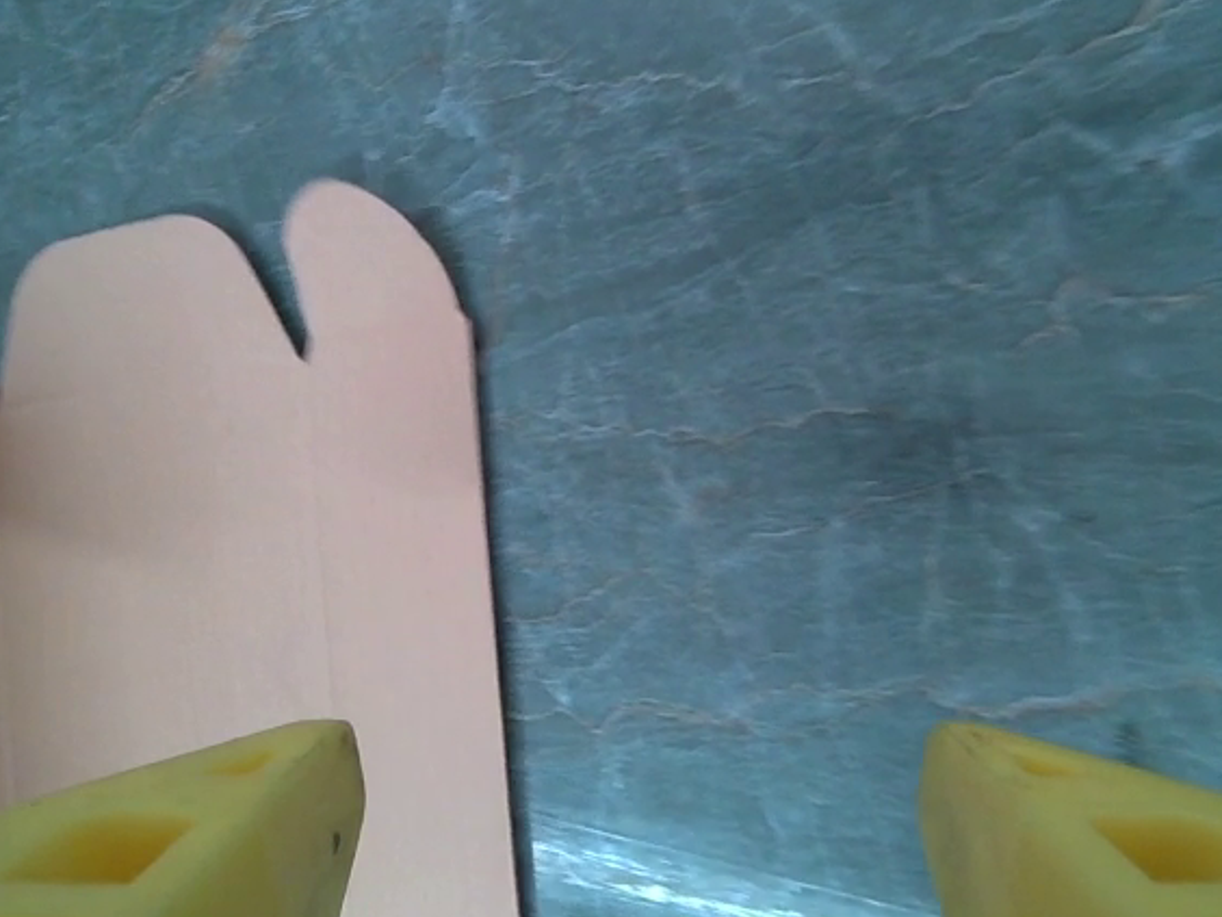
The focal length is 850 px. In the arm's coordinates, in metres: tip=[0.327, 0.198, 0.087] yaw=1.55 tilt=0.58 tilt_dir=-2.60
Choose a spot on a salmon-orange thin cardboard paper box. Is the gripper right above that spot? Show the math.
Salmon-orange thin cardboard paper box: at (211, 536)
Spot straight below the gripper: (762, 641)
Offset right in the image ≈ -0.129 m
Offset up in the image ≈ 0.017 m
Image right, in the arm's axes = (cos(yaw), sin(yaw)) = (cos(1.55), sin(1.55)) = (0.021, 1.000)
Image up, in the arm's axes = (-sin(yaw), cos(yaw)) = (-1.000, 0.021)
Move = offset right * image right + offset up * image up = -0.129 * (0.021, 1.000) + 0.017 * (-1.000, 0.021) = (-0.020, -0.129) m
Goal = tip + move = (0.327, 0.198) + (-0.020, -0.129) = (0.307, 0.069) m
Distance to move = sqrt((-0.020)^2 + (-0.129)^2) = 0.131 m
Lined up (within 0.02 m)? 0.131 >= 0.02, so no
